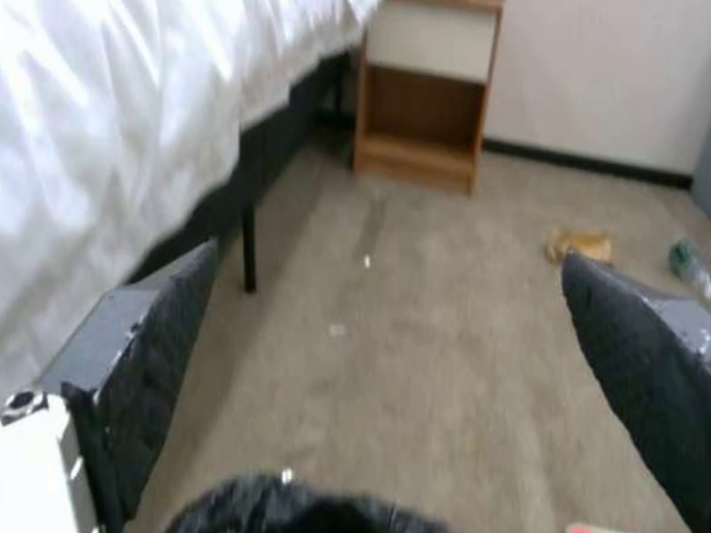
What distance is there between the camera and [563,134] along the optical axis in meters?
1.71

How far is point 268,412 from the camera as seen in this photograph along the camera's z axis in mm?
746

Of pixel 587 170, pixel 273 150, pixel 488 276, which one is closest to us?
pixel 273 150

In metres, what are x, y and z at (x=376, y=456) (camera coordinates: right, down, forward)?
(0.031, 0.224, 0.705)

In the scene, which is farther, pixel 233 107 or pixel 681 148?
pixel 681 148

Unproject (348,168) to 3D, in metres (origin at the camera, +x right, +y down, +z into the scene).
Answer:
(-0.026, -0.248, 1.520)

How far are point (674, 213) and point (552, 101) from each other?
508 mm

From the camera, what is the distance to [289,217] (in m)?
1.24

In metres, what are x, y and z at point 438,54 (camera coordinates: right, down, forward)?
(0.244, -0.472, 1.327)

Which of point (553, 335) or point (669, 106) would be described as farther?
point (669, 106)

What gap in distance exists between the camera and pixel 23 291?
28.8 centimetres

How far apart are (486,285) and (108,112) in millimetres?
913

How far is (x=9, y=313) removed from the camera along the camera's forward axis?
282 millimetres

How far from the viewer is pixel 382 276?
107.1cm

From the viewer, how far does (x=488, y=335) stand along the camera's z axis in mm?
949

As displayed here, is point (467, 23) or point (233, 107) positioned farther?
point (467, 23)

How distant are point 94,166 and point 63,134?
0.04m

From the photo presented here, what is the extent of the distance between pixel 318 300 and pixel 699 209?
1437mm

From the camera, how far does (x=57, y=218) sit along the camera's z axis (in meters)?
0.30

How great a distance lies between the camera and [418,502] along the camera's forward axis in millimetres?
655

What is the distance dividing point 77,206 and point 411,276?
32.77 inches

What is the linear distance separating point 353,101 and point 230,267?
37.02 inches

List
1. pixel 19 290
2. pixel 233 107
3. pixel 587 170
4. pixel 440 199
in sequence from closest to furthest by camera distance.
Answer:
pixel 19 290, pixel 233 107, pixel 440 199, pixel 587 170
